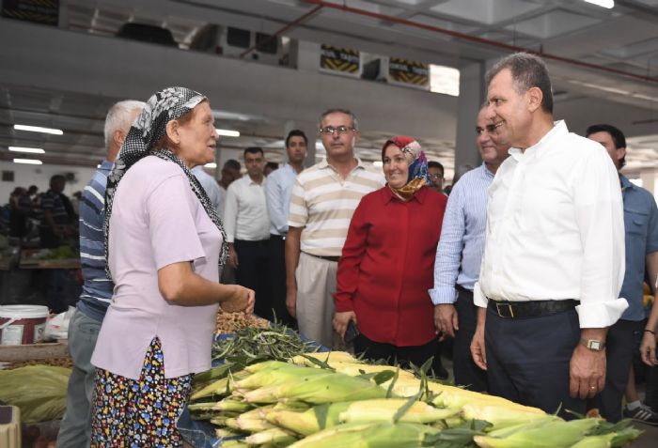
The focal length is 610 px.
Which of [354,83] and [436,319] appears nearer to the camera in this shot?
[436,319]

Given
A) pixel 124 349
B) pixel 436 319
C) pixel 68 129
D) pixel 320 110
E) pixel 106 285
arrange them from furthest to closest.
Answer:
1. pixel 68 129
2. pixel 320 110
3. pixel 436 319
4. pixel 106 285
5. pixel 124 349

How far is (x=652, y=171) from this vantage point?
20312 millimetres

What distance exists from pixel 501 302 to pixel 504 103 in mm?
627

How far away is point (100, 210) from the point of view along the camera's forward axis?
7.03 ft

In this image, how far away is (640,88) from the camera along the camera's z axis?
9.98 m

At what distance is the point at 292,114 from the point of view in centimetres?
1106

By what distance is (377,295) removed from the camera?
2812mm

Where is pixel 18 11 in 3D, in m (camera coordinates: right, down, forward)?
(-4.53, -3.10, 8.86)

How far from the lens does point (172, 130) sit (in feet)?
5.57

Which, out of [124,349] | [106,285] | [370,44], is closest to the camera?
[124,349]

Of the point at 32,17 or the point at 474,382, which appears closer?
the point at 474,382

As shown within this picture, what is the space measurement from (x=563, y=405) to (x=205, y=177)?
3583 mm

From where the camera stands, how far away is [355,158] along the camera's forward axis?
11.4 feet

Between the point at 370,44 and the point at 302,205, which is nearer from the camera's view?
the point at 302,205

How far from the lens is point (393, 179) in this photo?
281 centimetres

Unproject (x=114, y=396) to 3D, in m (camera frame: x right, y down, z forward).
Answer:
(-0.58, 0.47, 1.65)

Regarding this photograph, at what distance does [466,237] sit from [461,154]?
269 inches

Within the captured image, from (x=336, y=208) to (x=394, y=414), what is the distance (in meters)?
2.18

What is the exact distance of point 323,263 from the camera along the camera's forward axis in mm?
3354

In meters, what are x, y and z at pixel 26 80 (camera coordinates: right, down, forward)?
(-4.37, -2.08, 8.79)

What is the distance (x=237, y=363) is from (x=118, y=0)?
5.98 meters

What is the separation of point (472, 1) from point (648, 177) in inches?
656
